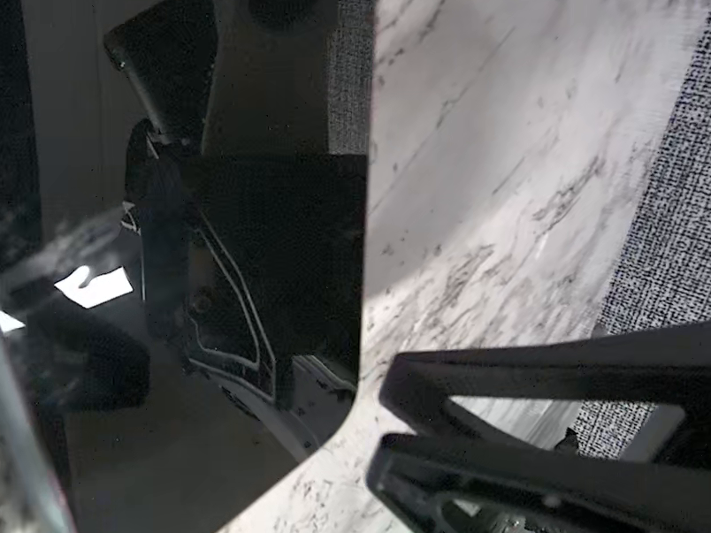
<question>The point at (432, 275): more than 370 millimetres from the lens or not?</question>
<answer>No</answer>
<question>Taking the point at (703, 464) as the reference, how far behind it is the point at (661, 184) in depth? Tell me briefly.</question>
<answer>418 millimetres, approximately.</answer>
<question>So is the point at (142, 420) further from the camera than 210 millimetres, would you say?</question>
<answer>No</answer>
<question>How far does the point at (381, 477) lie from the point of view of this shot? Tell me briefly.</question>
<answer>Somewhere near 130 millimetres.</answer>
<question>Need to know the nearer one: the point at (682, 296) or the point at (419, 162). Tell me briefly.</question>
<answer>the point at (419, 162)</answer>
